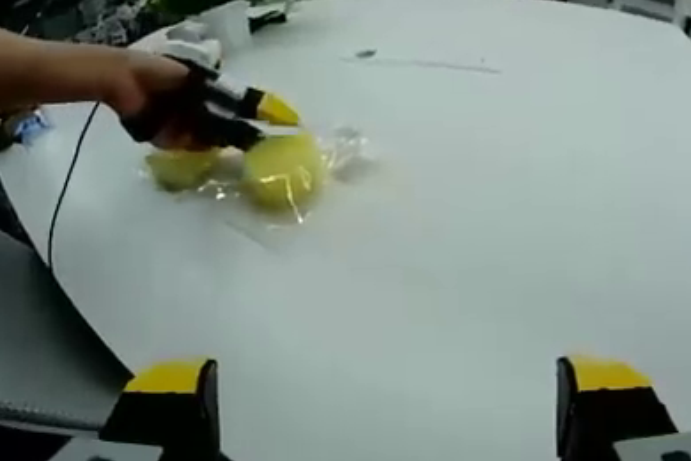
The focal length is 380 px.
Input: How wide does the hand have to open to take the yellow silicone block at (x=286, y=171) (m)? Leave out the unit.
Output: 0.077
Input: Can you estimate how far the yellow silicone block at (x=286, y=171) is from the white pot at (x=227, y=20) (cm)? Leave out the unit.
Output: 66.9
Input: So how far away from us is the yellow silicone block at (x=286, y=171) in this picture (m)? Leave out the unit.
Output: 0.334
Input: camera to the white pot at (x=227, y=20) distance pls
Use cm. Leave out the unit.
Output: 77.8
